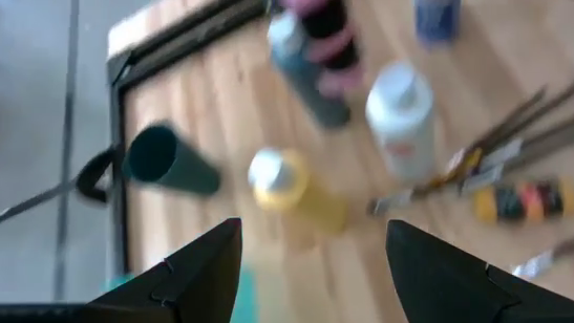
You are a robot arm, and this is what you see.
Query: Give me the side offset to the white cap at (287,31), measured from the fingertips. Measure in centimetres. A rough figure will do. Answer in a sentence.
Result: The arm's lateral step to align the jaws with the white cap at (287,31) is 1 cm to the left.
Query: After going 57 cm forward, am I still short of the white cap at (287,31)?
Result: no
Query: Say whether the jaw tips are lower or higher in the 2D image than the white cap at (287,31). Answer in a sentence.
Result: In the 2D image, the jaw tips appear lower than the white cap at (287,31).
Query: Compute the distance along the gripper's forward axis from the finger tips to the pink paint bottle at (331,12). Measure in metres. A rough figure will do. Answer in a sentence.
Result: The remaining forward travel before the fingers are even with the pink paint bottle at (331,12) is 0.12 m.
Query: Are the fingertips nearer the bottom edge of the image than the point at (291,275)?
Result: No.
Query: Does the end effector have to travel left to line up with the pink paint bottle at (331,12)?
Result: no
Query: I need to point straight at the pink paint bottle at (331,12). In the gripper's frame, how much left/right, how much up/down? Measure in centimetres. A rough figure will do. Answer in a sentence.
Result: Aligning the claw with the pink paint bottle at (331,12) in the tool frame takes 1 cm to the right and 8 cm up.
